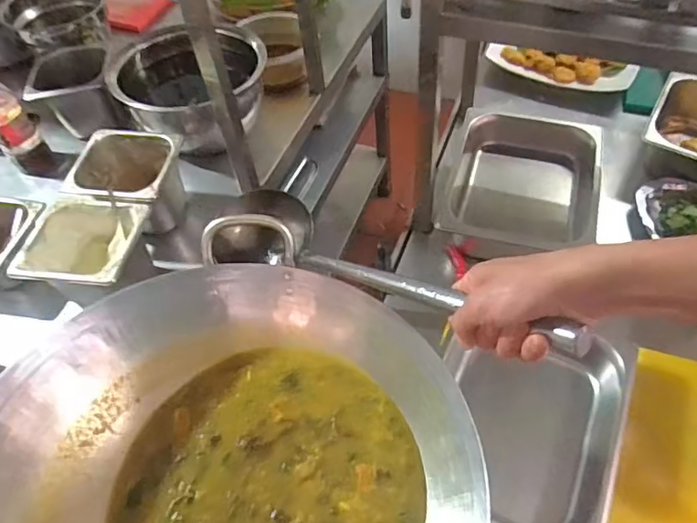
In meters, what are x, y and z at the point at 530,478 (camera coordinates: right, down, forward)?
(0.242, 0.289, 0.721)

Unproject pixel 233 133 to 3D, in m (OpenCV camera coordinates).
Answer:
(-0.211, -0.237, 1.044)

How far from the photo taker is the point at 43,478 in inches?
23.37

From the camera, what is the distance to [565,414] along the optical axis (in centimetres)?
77.4

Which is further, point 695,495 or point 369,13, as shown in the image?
point 369,13

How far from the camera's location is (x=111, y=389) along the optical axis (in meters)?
0.663

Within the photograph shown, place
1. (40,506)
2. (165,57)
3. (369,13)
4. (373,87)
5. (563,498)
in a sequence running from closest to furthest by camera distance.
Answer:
(40,506)
(563,498)
(165,57)
(369,13)
(373,87)

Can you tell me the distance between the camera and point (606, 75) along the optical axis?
1208mm

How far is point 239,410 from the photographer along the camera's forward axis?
67.0cm

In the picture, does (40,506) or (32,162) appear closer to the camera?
(40,506)

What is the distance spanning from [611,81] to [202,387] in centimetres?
107.9

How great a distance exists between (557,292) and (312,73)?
105.8 cm

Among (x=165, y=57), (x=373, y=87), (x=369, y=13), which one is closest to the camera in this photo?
(x=165, y=57)

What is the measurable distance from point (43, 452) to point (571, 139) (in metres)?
0.943

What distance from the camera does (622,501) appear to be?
28.74 inches

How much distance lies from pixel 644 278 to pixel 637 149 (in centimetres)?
85.1

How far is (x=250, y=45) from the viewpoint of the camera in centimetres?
118.4

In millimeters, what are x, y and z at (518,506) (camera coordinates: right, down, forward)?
(220, 316, 700)

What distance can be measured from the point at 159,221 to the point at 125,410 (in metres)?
0.500

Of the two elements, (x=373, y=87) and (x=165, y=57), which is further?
(x=373, y=87)

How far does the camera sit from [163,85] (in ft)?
4.075

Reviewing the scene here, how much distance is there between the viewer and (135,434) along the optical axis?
66.1cm

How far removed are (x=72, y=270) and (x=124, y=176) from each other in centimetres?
21.4
